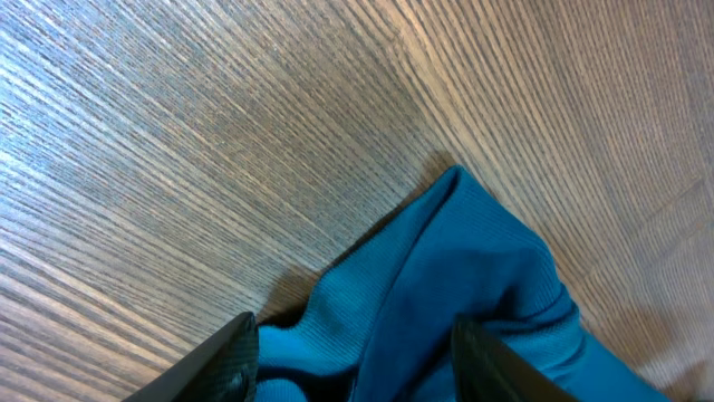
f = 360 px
- What depth does the camera see the spot at x=470, y=162 at?
- ~14.2 cm
- how far between the spot at x=385, y=55 and the spot at x=235, y=240
- ~8.0 cm
- Seen from the camera, which is farther off, the spot at x=576, y=158 or the spot at x=604, y=307?
- the spot at x=604, y=307
